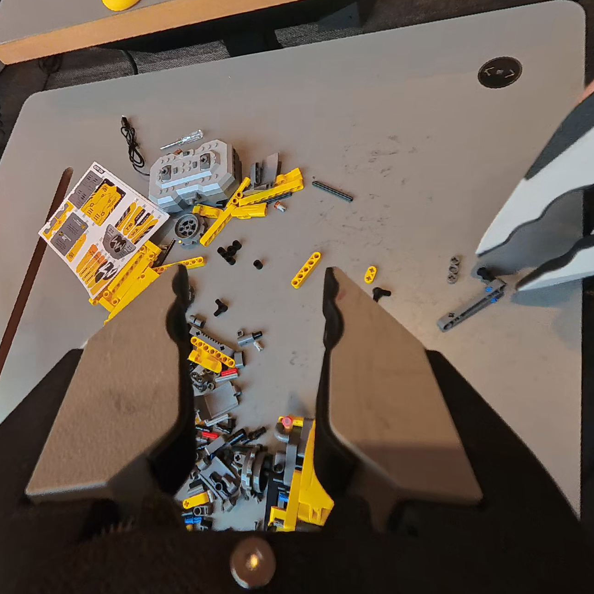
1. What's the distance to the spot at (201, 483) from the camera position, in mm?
319
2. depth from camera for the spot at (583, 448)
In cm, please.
36.7
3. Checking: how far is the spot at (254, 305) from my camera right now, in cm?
36.5
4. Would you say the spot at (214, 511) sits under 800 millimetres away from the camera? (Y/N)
Y.
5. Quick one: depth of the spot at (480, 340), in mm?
308
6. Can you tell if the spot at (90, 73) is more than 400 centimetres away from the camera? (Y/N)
N.
